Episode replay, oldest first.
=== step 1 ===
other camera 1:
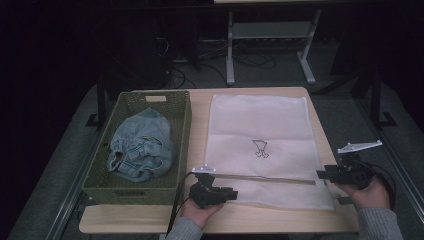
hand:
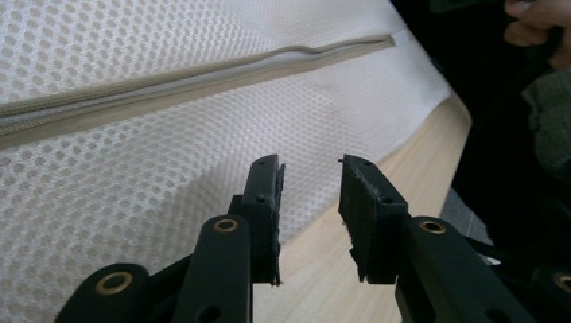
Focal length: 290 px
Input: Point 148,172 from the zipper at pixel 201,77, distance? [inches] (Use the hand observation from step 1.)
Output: 2.2
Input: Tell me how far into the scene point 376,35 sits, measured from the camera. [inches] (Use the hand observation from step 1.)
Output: 11.2
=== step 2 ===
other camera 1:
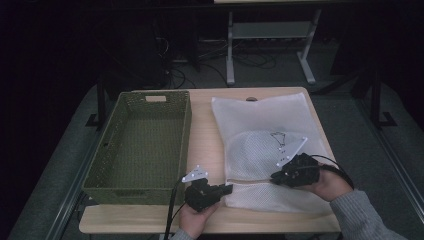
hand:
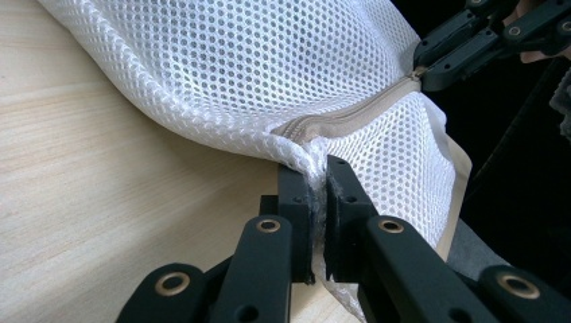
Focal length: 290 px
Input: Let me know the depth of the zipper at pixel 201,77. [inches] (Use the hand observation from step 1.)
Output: 5.7
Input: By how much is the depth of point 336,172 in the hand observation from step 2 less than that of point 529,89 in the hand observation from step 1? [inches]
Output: 8.7
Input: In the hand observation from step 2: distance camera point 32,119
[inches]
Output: 5.3
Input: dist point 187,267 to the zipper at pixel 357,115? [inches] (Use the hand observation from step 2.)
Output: 5.0
